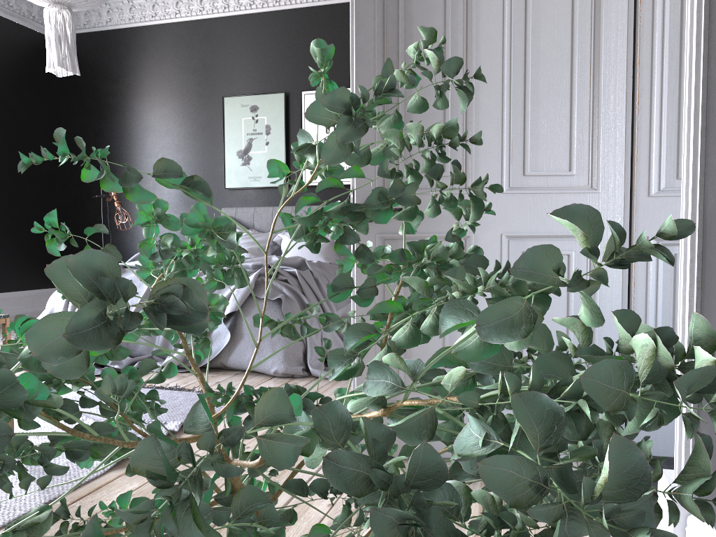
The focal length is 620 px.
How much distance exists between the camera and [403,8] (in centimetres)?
240

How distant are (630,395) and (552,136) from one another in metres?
2.30

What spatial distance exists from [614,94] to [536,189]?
1.53 ft

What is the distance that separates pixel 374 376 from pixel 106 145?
26.9 ft

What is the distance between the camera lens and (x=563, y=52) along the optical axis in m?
2.41

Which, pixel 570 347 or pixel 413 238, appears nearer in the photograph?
pixel 570 347

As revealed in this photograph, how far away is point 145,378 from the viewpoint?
402cm

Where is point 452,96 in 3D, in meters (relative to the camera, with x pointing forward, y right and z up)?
(2.42, 0.37, 0.72)

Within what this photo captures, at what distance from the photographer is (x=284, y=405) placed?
380 mm

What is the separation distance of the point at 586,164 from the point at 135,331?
2.06 metres

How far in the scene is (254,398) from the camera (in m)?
3.49

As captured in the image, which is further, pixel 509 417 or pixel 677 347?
pixel 509 417

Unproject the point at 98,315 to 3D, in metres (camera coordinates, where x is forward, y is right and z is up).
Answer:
(0.32, -0.13, -0.02)

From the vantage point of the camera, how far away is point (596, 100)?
2.41 m

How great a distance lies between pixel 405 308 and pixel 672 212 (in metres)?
1.94

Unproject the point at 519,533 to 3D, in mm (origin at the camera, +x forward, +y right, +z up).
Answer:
(434, 113, -177)

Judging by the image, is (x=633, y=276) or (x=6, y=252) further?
(x=6, y=252)

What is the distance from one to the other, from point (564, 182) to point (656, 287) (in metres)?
0.55

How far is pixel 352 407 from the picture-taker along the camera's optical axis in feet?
1.42

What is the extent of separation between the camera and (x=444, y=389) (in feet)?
1.49

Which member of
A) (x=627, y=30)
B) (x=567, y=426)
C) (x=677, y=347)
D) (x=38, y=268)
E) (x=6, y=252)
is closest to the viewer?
(x=567, y=426)

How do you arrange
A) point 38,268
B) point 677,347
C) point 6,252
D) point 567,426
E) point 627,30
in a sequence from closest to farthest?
1. point 567,426
2. point 677,347
3. point 627,30
4. point 6,252
5. point 38,268

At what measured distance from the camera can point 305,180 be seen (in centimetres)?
702
